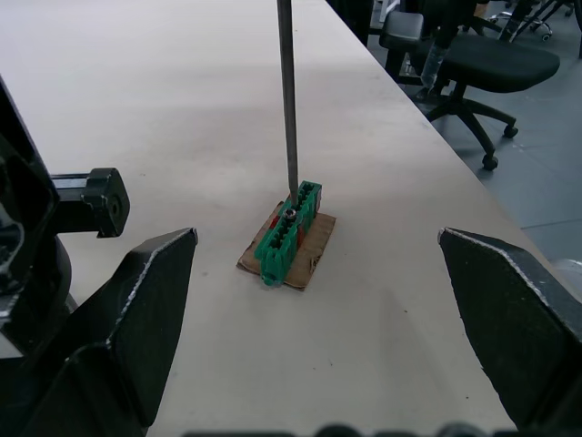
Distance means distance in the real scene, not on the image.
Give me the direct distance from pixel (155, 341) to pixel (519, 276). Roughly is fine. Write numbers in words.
Three inches
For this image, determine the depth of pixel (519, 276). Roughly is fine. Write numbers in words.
Three inches
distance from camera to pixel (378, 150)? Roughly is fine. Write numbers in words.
Eight inches
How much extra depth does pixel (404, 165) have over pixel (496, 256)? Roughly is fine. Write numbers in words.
Four inches
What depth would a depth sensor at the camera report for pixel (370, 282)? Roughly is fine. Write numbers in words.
Five inches
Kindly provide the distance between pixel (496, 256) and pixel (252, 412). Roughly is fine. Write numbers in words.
Three inches
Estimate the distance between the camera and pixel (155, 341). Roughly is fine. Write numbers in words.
Three inches
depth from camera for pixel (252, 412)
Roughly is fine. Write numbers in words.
Four inches
